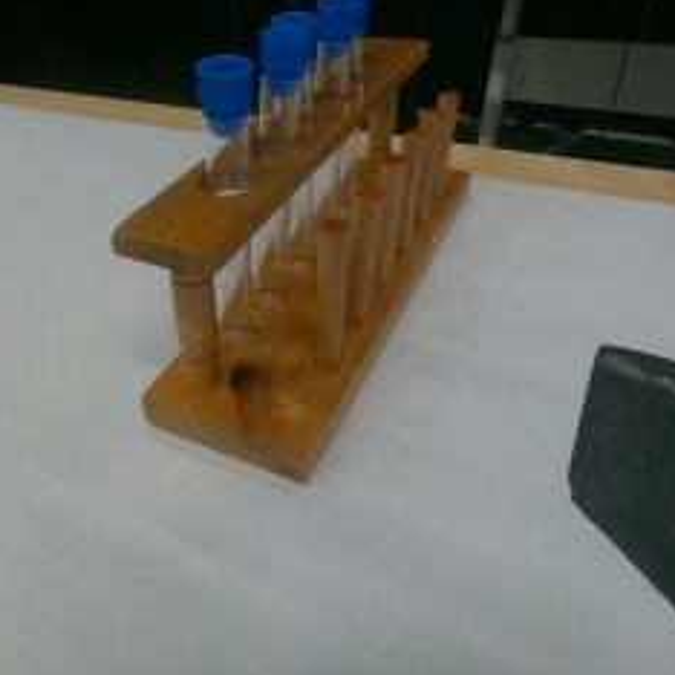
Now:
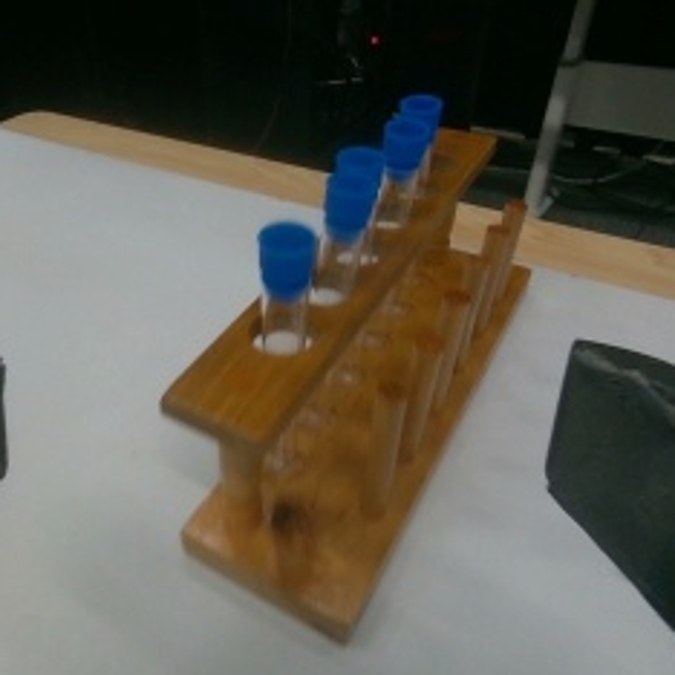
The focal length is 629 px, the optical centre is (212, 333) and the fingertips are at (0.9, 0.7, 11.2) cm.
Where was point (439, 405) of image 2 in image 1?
[385, 278]
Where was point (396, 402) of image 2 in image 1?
[340, 234]
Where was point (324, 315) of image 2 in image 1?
[266, 165]
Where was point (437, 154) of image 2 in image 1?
[371, 54]
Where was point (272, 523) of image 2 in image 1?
[231, 383]
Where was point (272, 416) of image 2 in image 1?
[220, 237]
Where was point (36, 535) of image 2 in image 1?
[1, 421]
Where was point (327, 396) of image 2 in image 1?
[280, 280]
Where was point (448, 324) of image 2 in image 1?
[387, 179]
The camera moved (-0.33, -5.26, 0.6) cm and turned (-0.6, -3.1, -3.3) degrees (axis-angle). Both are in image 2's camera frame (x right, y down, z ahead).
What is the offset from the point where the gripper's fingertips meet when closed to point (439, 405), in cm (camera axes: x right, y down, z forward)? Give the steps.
Same point in image 1: (385, 278)
Lens distortion: small
Without the rotation = (385, 278) rotated by (0.6, 3.1, 3.3) degrees = (425, 282)
Parallax in y = 282 - 405 = -123 px
Pixels from centre = 282 - 333 = -51 px
Depth = (focal length · move down - pixels from centre · move ahead) / parallax = (629 · (-5.26) - (-51) · 0.6) / (-123) = (-3308.54 - (-30.6)) / (-123) = -3277.94 / (-123) = 26.6 cm
Right of the camera = (x - centre x) · depth / focal length = (439 - 212) · 26.6 / 629 = 9.6 cm
Down from the camera = (y - centre y) · depth / focal length = (405 - 333) · 26.6 / 629 = 3.0 cm
Offset = (right, down, depth) - fingertips = (9.6, 3.0, 26.6) - (0.9, 0.7, 11.2) = (8.7, 2.3, 15.4) cm
Would the fingertips close on that exact spot? no
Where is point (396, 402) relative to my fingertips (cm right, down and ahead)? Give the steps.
Same point in image 1: (340, 234)
Lens distortion: small
Without the rotation = (340, 234) rotated by (0.6, 3.1, 3.3) degrees = (382, 235)
Parallax in y = 235 - 402 = -167 px
Pixels from centre = 235 - 333 = -98 px
Depth = (focal length · move down - pixels from centre · move ahead) / parallax = (629 · (-5.26) - (-98) · 0.6) / (-167) = (-3308.54 - (-58.8)) / (-167) = -3249.74 / (-167) = 19.5 cm
Right of the camera = (x - centre x) · depth / focal length = (396 - 212) · 19.5 / 629 = 5.7 cm
Down from the camera = (y - centre y) · depth / focal length = (402 - 333) · 19.5 / 629 = 2.1 cm
Offset = (right, down, depth) - fingertips = (5.7, 2.1, 19.5) - (0.9, 0.7, 11.2) = (4.8, 1.4, 8.3) cm
Would the fingertips close on that exact spot? no
